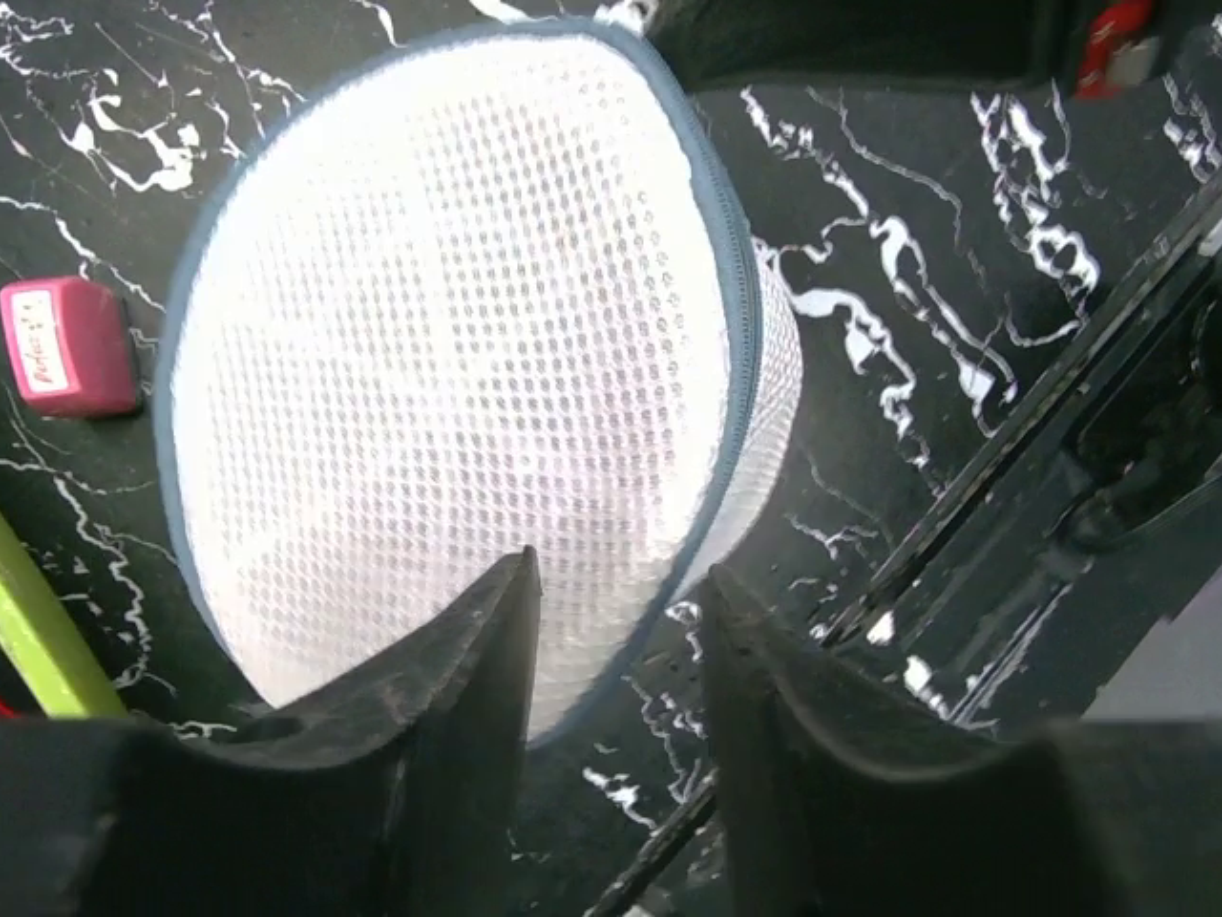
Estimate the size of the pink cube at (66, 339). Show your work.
Real size ≈ 4.1 cm
Endpoints: (56, 279), (79, 415)
Size in the image = √((79 − 56)² + (415 − 279)²) = 138 px
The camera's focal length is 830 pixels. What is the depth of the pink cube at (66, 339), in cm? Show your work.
Distance from the camera = focal length × real size / size in the image = 830 × 4.1 / 138 = 24.7 cm
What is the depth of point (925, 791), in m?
0.04
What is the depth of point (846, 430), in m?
0.36
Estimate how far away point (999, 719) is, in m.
0.39
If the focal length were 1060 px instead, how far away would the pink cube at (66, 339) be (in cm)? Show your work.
Distance from the camera = focal length × real size / size in the image = 1060 × 4.1 / 138 = 31.5 cm
